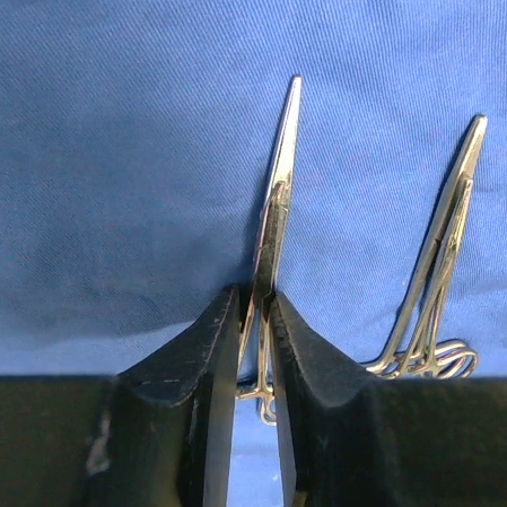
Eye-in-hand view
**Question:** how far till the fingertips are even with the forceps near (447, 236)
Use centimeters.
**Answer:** 1.2 centimeters

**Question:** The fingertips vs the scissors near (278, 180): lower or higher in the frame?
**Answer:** lower

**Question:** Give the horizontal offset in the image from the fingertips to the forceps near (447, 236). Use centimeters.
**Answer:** 6.3 centimeters to the right

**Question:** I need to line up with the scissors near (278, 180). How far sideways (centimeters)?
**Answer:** 0.7 centimeters to the right

